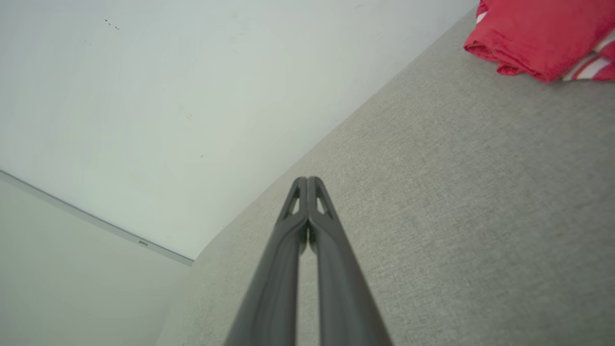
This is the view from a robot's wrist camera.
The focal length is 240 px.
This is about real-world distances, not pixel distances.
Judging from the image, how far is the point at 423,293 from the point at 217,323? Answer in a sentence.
The straight-line distance between the point at 423,293 and the point at 217,323 is 31.4 cm.

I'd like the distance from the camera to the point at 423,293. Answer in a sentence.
In camera coordinates, the point at 423,293 has a depth of 15.9 cm.

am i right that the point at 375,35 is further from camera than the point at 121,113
No.

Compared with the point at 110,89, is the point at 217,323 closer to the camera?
Yes.

